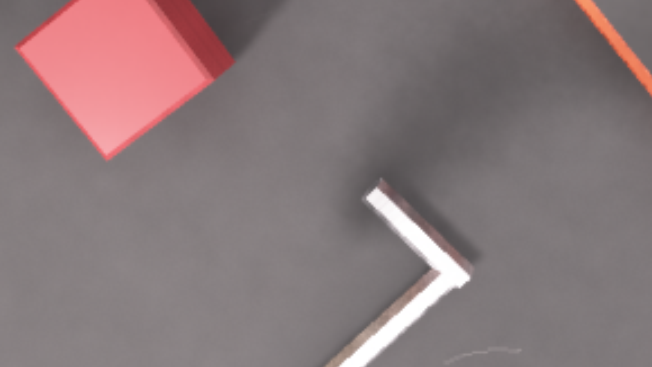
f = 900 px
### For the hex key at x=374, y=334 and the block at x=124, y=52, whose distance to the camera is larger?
The hex key

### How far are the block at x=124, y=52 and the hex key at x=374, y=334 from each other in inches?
About 3.7 inches

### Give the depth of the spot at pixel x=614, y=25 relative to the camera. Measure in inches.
About 7.9 inches

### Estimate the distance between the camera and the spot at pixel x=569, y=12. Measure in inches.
About 8.2 inches

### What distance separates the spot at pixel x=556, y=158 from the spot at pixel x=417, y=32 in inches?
About 1.8 inches

